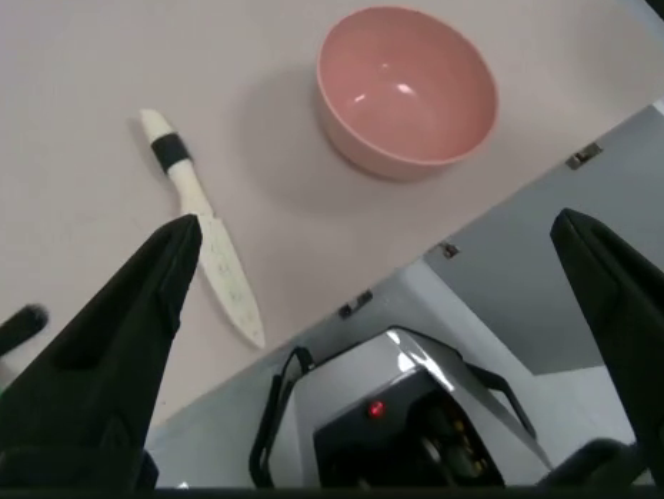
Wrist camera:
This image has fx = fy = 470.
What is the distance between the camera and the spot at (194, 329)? I'd estimate 33.5 cm.
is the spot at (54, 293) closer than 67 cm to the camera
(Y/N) Y
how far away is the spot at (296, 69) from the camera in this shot Depth: 43.6 cm.
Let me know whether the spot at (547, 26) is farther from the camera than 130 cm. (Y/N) N
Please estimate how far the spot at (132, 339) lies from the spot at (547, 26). Close to 59.3 cm.
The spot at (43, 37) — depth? Roughly 39.9 cm from the viewpoint.
